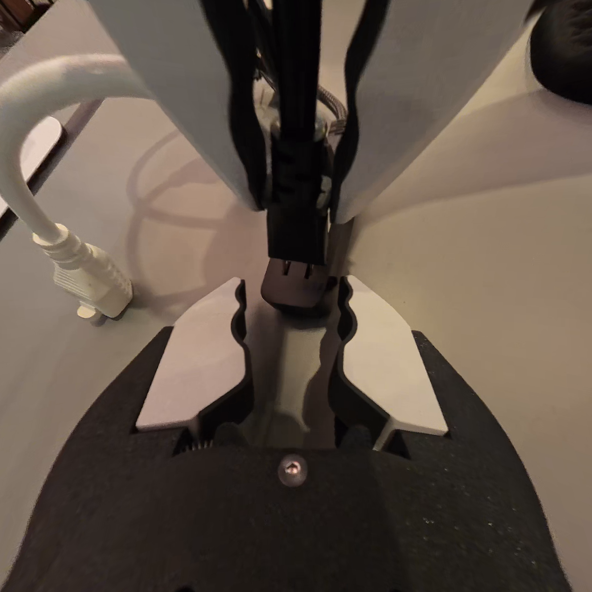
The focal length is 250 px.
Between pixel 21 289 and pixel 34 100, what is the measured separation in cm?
18.4

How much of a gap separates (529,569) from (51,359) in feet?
0.76

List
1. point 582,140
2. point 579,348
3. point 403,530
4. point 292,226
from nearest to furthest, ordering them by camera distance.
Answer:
point 403,530 < point 292,226 < point 579,348 < point 582,140

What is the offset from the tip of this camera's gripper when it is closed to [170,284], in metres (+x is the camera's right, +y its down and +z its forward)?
(-0.086, 0.001, 0.028)

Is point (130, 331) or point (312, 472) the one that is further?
point (130, 331)

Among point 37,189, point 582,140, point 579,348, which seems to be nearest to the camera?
point 579,348

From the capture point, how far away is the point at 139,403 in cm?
6.5

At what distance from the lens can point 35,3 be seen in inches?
65.52

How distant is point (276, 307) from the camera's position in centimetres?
14.4

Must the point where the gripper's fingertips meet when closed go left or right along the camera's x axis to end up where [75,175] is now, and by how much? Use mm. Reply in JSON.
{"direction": "left", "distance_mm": 191}

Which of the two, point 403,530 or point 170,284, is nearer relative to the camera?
point 403,530

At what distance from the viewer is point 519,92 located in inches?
7.80

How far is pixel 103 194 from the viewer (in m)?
0.21

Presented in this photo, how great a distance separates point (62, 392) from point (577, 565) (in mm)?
274

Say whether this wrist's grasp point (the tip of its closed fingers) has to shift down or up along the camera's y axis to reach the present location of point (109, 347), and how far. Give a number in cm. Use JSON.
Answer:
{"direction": "down", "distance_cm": 4.2}

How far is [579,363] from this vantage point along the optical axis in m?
0.13

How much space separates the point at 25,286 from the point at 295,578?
251 millimetres

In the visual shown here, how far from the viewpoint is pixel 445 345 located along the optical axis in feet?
0.46

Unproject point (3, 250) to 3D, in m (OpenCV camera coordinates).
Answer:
(-0.230, -0.036, 0.195)

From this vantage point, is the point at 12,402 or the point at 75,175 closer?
the point at 12,402

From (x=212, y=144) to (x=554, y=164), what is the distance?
0.775 ft

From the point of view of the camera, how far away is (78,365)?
0.16 metres

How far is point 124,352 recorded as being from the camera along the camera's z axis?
15.8 centimetres

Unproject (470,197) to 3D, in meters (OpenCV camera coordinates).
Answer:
(0.120, -0.068, 0.172)

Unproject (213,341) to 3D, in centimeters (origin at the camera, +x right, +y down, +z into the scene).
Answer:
(-2.8, 1.6, 8.5)

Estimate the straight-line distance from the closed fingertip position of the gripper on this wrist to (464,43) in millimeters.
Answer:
112

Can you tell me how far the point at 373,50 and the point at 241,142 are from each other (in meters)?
0.03
